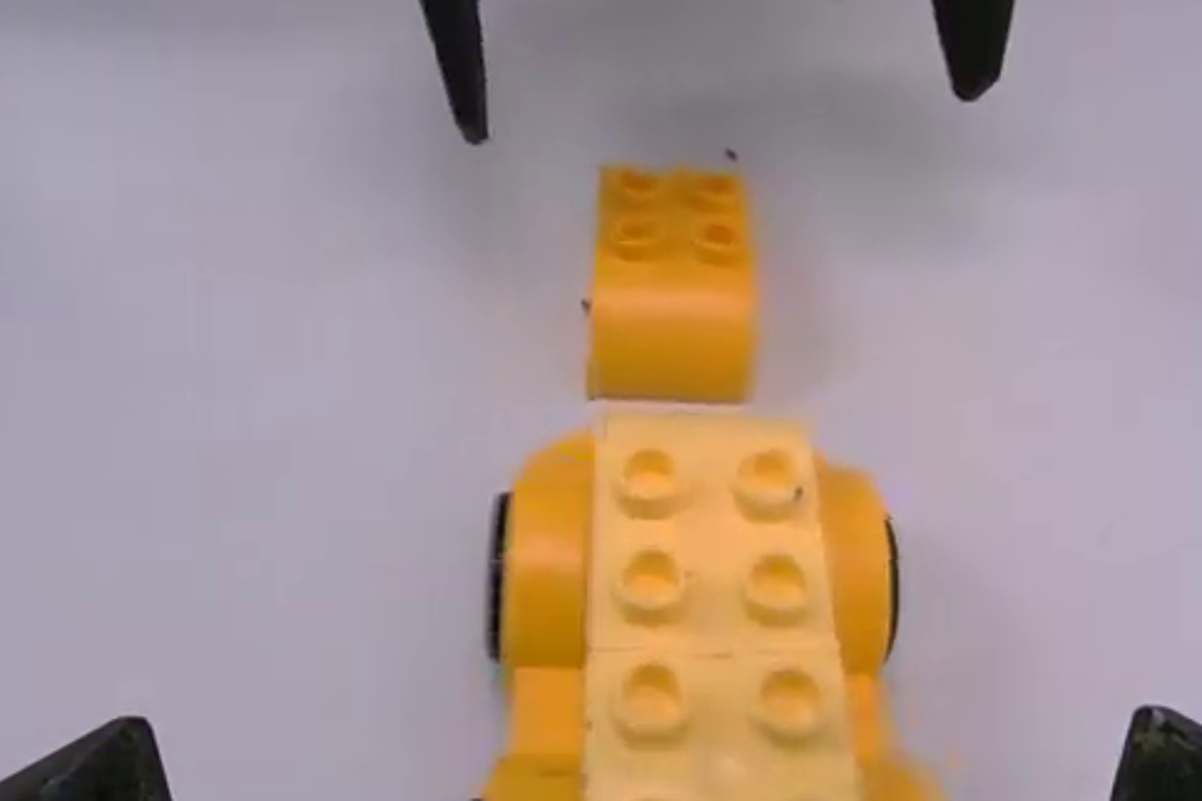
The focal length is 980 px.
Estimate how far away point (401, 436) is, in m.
0.186
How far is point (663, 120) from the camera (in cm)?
26.0
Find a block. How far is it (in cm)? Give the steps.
Position in the image: (675, 257)
Endpoints: (593, 284), (755, 284)
Span in the image = 755 − 593 = 162 px
Physical span ≈ 3.1 cm
Depth = focal length × physical span / span in the image = 980 × 3.1 / 162 = 18.8 cm
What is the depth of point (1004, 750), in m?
0.153
